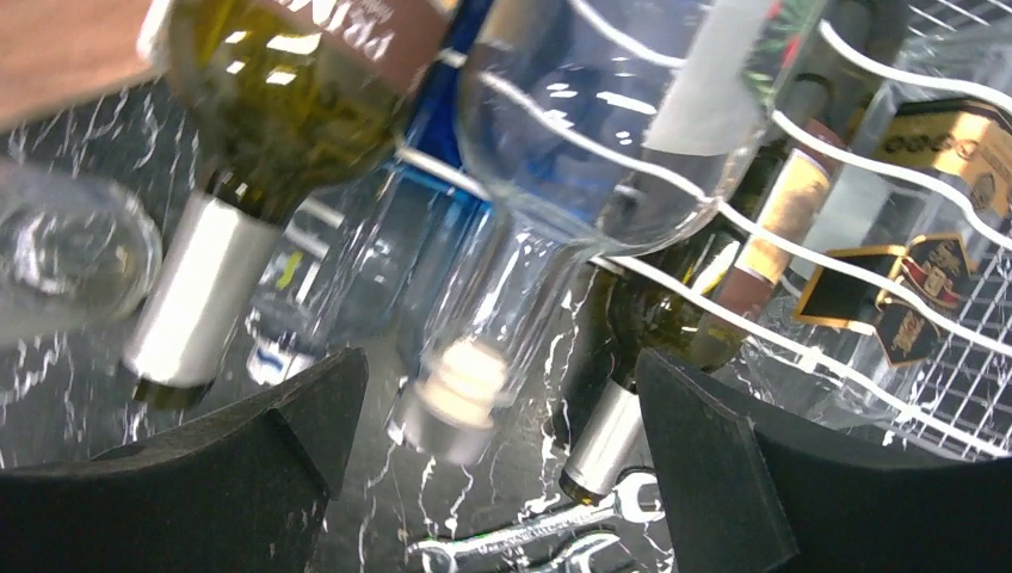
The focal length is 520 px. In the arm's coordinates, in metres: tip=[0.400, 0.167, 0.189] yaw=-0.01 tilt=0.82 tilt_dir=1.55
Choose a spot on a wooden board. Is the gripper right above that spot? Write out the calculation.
Wooden board: pixel (72, 60)
Going straight down, the gripper lands at: (499, 351)
Offset right in the image ≈ -0.236 m
Offset up in the image ≈ 0.142 m
Image right, in the arm's axes = (cos(yaw), sin(yaw)) = (cos(-0.01), sin(-0.01)) = (1.000, -0.010)
Image up, in the arm's axes = (-sin(yaw), cos(yaw)) = (0.010, 1.000)
Move = offset right × image right + offset up × image up = -0.236 × (1.000, -0.010) + 0.142 × (0.010, 1.000) = (-0.235, 0.144) m
New position = tip + move = (0.400, 0.167) + (-0.235, 0.144) = (0.165, 0.311) m
Length of the move = √((-0.235)² + 0.144²) = 0.276 m
Lined up (within 0.02 m)? 0.276 ≥ 0.02, so no
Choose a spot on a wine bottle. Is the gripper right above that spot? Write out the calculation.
Wine bottle: pixel (296, 72)
Going straight down, the gripper lands at: (499, 351)
Offset right in the image ≈ -0.054 m
Offset up in the image ≈ 0.078 m
Image right, in the arm's axes = (cos(yaw), sin(yaw)) = (cos(-0.01), sin(-0.01)) = (1.000, -0.010)
Image up, in the arm's axes = (-sin(yaw), cos(yaw)) = (0.010, 1.000)
Move = offset right × image right + offset up × image up = -0.054 × (1.000, -0.010) + 0.078 × (0.010, 1.000) = (-0.053, 0.079) m
New position = tip + move = (0.400, 0.167) + (-0.053, 0.079) = (0.347, 0.246) m
Length of the move = √((-0.053)² + 0.079²) = 0.095 m
Lined up (within 0.02 m)? 0.095 ≥ 0.02, so no
